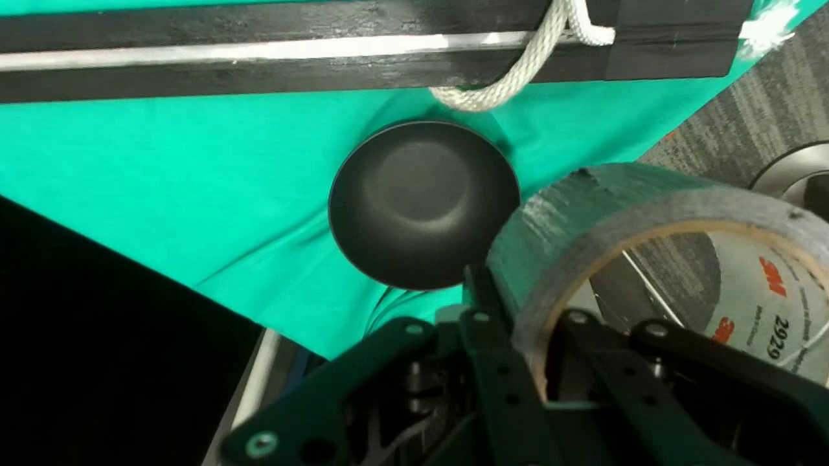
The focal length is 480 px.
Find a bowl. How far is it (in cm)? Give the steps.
Position in the image: (424, 200)
Edges: (368, 276), (468, 129)
Span in the image = √((468 - 368)² + (276 - 129)²) = 178 px
Physical span ≈ 16.6 cm
Distance from the camera = focal length · physical span / span in the image = 480 · 16.6 / 178 = 44.8 cm
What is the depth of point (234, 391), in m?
0.77
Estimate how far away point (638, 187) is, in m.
0.12
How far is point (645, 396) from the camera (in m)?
0.09
